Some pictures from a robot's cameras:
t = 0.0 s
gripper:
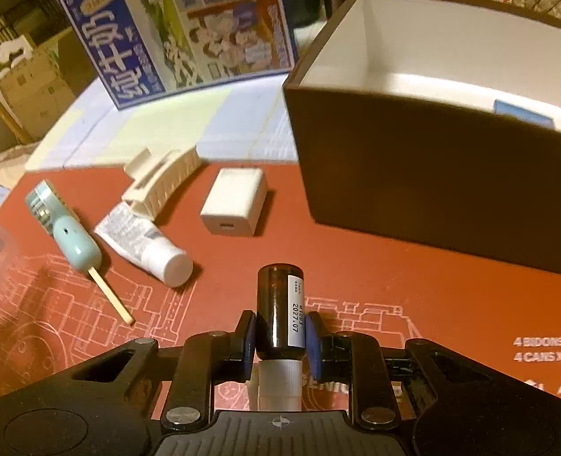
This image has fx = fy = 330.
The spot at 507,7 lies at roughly twenty-three centimetres from the camera.
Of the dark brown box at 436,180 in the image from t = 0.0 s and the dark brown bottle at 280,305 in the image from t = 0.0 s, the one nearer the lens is the dark brown bottle.
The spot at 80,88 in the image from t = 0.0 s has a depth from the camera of one hundred centimetres.
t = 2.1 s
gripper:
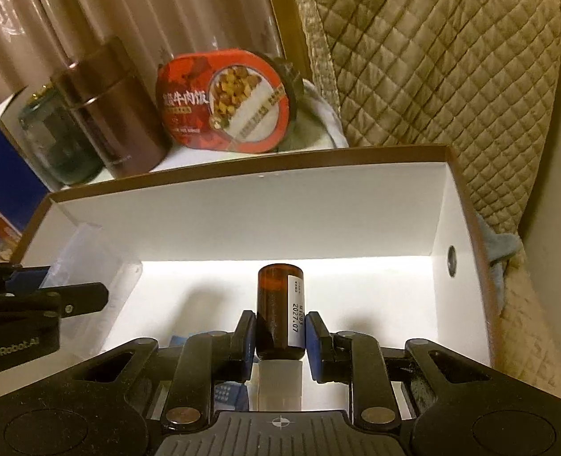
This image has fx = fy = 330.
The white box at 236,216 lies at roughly twenty-five centimetres from the camera.
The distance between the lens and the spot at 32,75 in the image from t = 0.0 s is eighty-nine centimetres.
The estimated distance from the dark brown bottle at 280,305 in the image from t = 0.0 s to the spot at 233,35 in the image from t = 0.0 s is thirty-five centimetres.
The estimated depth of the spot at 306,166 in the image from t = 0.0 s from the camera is twenty-one centimetres.
